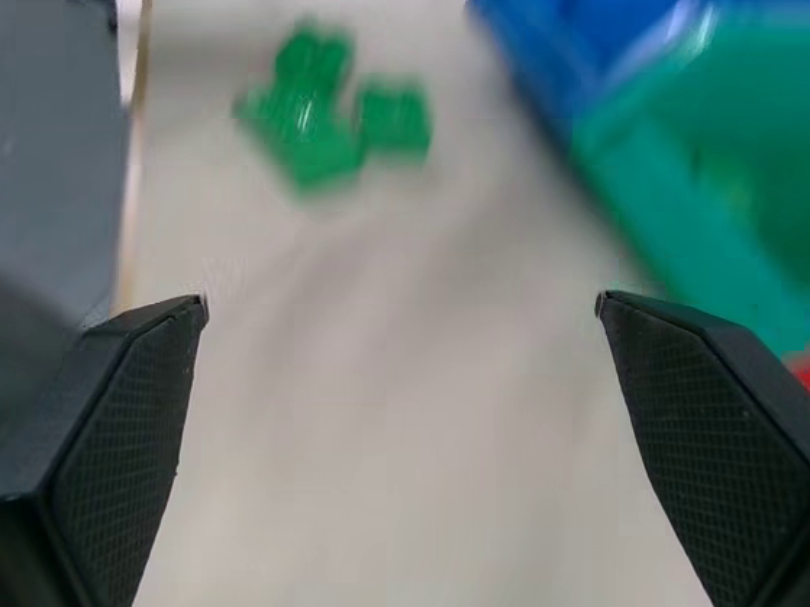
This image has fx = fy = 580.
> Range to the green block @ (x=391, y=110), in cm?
25.2cm
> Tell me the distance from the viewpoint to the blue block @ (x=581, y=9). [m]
0.316m
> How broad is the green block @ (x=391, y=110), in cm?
3.3cm
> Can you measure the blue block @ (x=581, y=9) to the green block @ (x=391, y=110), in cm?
14.5cm
